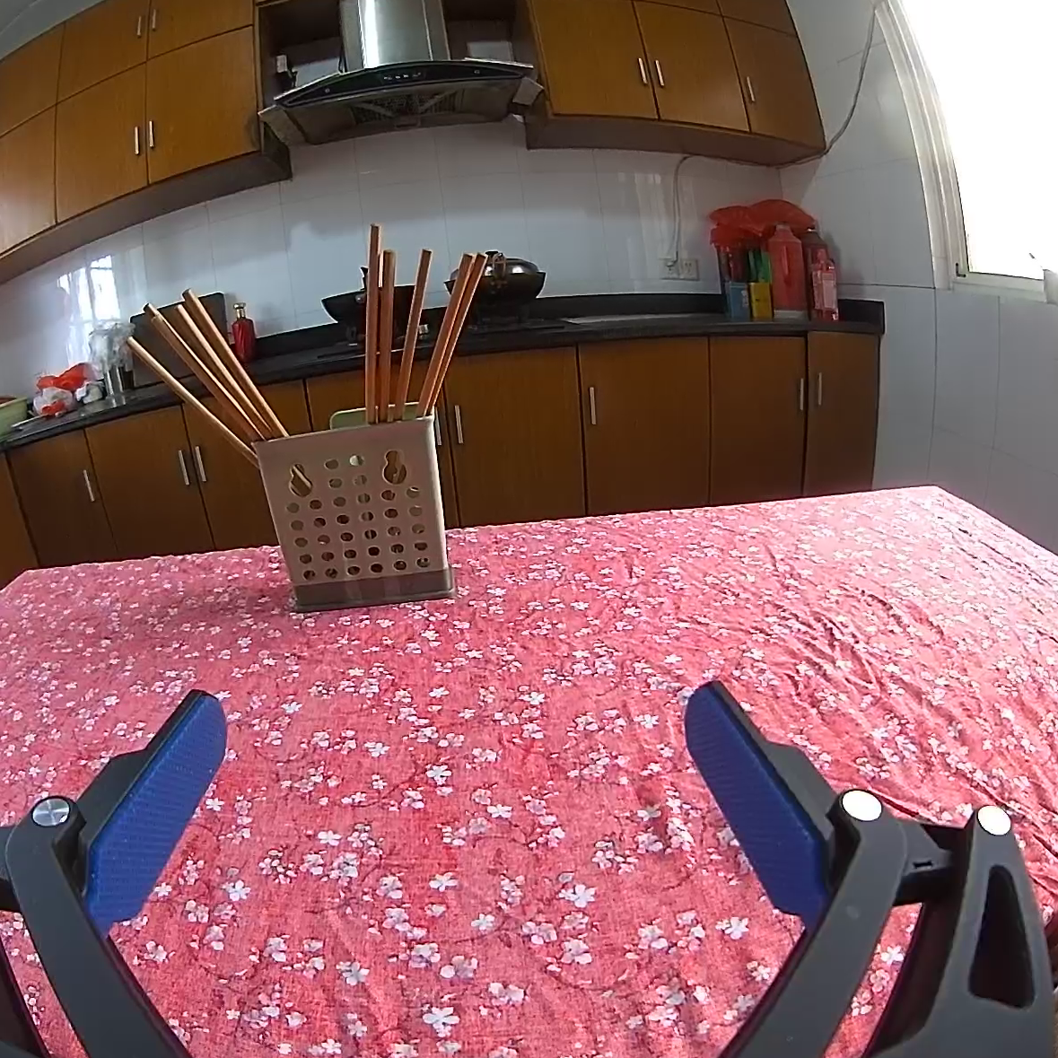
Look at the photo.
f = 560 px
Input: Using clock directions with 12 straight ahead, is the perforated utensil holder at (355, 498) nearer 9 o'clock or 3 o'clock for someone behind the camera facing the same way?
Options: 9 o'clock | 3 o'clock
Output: 9 o'clock
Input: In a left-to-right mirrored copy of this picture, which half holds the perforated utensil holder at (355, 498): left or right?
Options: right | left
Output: right
